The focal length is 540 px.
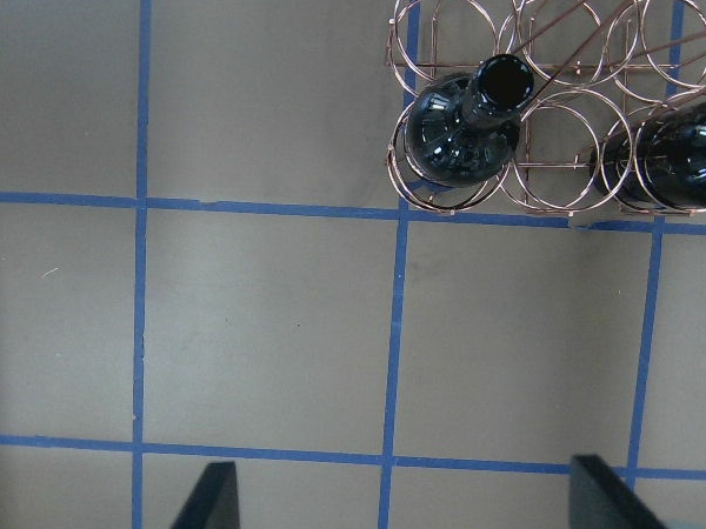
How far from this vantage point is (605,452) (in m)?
0.522

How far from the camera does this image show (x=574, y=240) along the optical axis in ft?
1.649

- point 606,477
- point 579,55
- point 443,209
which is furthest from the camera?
point 579,55

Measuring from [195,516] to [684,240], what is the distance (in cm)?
52.0

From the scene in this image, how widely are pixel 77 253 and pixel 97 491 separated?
238mm

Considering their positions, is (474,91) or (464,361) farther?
(464,361)

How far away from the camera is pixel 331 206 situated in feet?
1.662

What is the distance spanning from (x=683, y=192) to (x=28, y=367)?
1.906 ft

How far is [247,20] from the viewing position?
1.614 ft

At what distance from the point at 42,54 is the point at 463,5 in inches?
15.12

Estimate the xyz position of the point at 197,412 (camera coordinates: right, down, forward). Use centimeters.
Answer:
(-15.1, 14.4, 53.1)

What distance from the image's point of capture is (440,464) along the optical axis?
1.735 feet

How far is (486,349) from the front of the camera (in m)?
0.516

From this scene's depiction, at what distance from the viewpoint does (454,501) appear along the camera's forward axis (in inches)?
20.94

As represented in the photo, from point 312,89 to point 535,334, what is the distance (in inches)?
12.17

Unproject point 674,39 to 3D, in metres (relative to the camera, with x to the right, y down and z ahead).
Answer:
(0.291, -0.204, 0.484)

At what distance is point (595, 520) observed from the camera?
12.8 centimetres

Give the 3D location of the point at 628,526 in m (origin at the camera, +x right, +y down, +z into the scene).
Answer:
(0.058, 0.055, 0.112)

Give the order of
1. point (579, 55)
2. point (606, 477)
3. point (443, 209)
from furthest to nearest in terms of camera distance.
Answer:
1. point (579, 55)
2. point (443, 209)
3. point (606, 477)

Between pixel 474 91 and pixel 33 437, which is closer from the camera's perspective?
pixel 474 91

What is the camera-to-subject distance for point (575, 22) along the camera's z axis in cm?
48.3

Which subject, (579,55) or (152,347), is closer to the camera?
(579,55)

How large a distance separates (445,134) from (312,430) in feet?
1.081
